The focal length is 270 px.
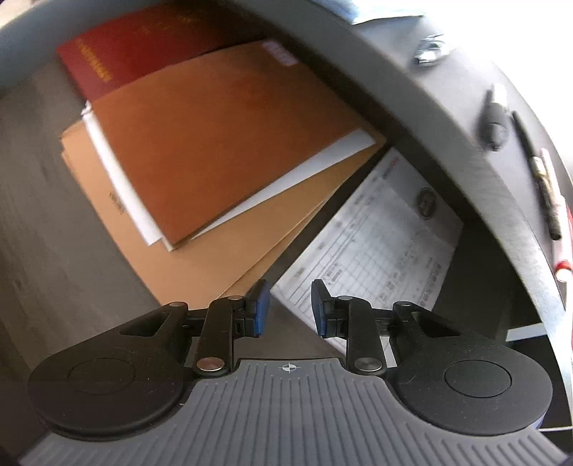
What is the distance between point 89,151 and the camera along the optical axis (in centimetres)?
15.4

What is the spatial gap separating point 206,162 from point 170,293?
93 millimetres

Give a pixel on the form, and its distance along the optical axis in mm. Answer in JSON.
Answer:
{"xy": [376, 251], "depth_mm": 218}

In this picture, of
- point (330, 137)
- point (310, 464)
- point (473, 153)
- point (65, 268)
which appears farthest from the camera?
point (330, 137)

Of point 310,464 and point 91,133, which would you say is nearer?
point 310,464

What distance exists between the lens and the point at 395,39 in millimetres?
92

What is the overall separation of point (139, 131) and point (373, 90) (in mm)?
164

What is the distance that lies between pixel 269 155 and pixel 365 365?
0.170 meters

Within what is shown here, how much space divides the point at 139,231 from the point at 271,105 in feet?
0.486

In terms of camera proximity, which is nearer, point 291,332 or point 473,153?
point 473,153

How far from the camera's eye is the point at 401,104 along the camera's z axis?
0.094 m

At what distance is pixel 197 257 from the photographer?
0.165m

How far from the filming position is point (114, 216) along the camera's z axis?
152 millimetres

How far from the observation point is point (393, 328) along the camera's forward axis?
86 mm

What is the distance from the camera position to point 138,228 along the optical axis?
0.156 m

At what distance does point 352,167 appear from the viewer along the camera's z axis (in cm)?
23.2

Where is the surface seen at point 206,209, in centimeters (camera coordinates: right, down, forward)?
(-5.7, -1.7, 17.0)

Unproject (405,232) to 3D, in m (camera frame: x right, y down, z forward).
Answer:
(0.108, -0.003, 0.238)
